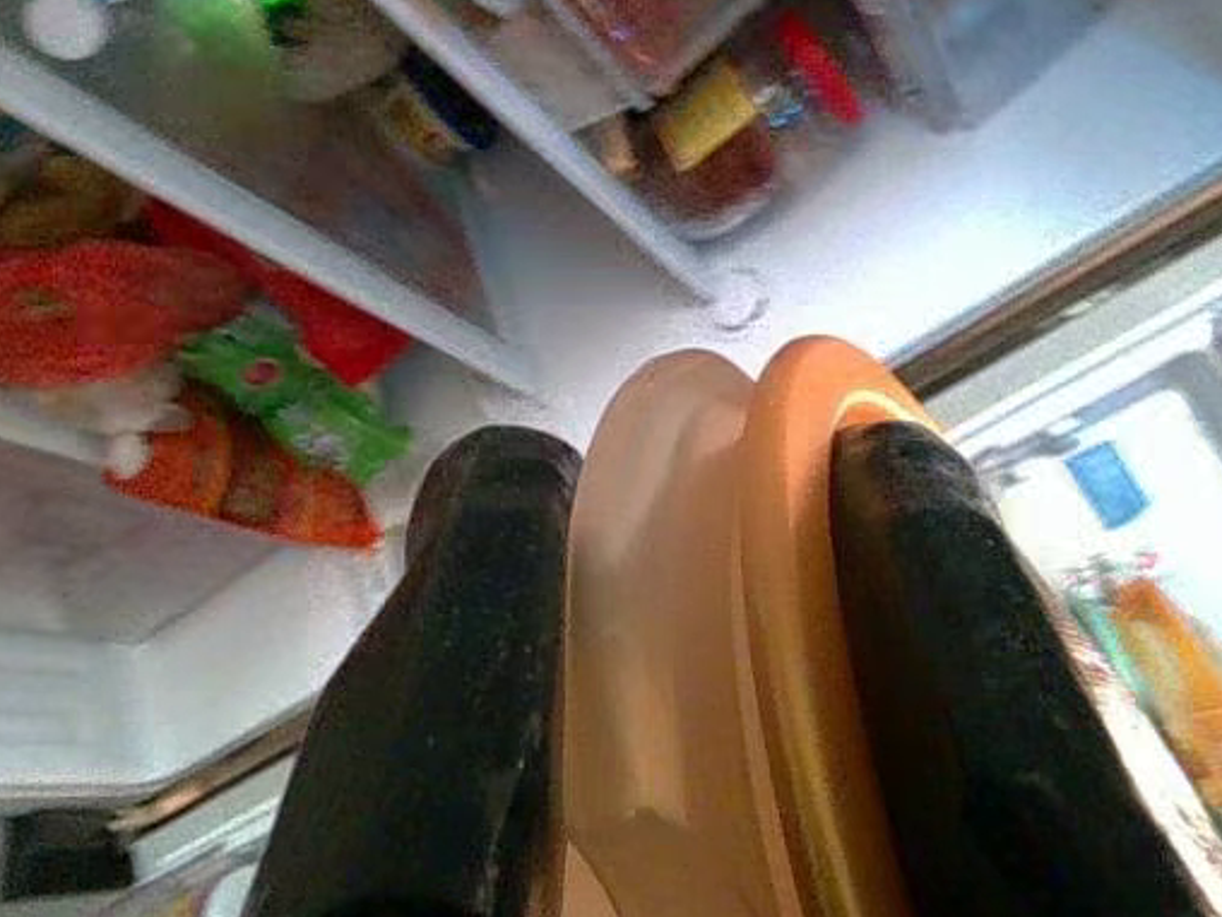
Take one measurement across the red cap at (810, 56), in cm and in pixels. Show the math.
Actual size ~ 7.8 cm
Endpoints: (782, 18), (858, 120)
Size in pixels = sqrt((858 - 782)**2 + (120 - 18)**2) = 127 px
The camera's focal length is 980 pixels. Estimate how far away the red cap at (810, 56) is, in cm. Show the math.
Distance = focal length * actual size / size in pixels = 980 * 7.8 / 127 = 60.2 cm
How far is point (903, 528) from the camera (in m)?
0.075
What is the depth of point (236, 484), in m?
0.682
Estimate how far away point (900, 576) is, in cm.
7.0
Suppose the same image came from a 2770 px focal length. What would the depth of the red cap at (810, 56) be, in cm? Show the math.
Distance = focal length * actual size / size in pixels = 2770 * 7.8 / 127 = 170.1 cm
